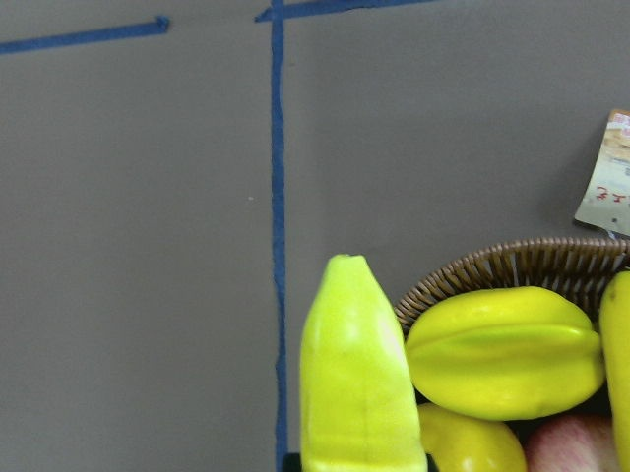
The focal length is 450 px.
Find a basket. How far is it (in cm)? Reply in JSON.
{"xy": [576, 267], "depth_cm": 26.0}
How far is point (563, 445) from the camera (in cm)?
23.8
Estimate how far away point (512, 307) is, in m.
0.25
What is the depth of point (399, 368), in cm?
13.2
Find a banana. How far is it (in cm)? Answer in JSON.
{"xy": [615, 300], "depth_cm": 22.9}
